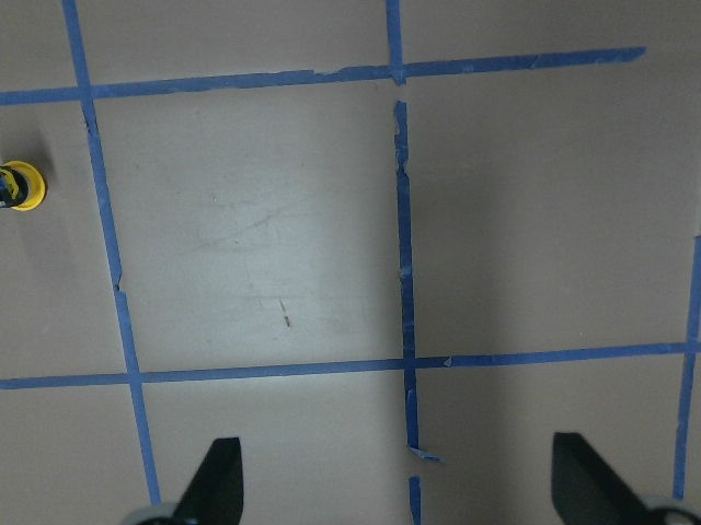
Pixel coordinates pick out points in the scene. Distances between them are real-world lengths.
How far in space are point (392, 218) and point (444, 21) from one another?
0.150 metres

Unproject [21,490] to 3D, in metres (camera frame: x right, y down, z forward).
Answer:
(-0.311, 0.212, 0.473)

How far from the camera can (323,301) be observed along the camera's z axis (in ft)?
1.399

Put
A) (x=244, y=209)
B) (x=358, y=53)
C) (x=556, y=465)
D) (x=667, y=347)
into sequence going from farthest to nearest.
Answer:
(x=667, y=347) > (x=244, y=209) > (x=358, y=53) > (x=556, y=465)

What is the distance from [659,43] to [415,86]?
7.23 inches

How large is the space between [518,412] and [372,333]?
15.0 cm

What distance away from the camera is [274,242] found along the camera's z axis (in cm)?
41.4

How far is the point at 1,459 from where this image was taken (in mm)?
465

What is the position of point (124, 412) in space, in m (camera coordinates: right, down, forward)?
(-0.204, 0.133, 0.452)

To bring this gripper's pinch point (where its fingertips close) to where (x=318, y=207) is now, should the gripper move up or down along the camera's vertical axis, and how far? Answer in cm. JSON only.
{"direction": "up", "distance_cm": 10.3}

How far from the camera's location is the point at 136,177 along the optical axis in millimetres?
402

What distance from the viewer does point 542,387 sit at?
445 millimetres

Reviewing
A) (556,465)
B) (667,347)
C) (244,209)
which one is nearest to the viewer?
(556,465)

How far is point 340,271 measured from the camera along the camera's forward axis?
42.0 centimetres

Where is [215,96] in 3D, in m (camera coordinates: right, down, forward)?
(-0.105, -0.128, 0.387)

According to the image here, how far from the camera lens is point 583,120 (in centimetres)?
39.0

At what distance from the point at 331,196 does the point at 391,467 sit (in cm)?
25.3

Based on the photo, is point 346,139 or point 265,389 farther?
point 265,389

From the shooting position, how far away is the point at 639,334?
0.432 metres

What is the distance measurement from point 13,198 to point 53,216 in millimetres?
46

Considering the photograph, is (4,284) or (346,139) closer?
(346,139)

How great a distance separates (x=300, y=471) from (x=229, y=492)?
1.182ft

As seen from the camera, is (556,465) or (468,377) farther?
(468,377)

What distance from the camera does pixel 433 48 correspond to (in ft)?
1.240

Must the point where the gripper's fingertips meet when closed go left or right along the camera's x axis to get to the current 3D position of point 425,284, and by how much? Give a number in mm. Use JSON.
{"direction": "right", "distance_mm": 48}

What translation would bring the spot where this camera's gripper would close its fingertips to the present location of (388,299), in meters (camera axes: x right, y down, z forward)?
(0.017, -0.028, 0.265)

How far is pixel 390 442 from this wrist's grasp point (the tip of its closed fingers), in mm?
316
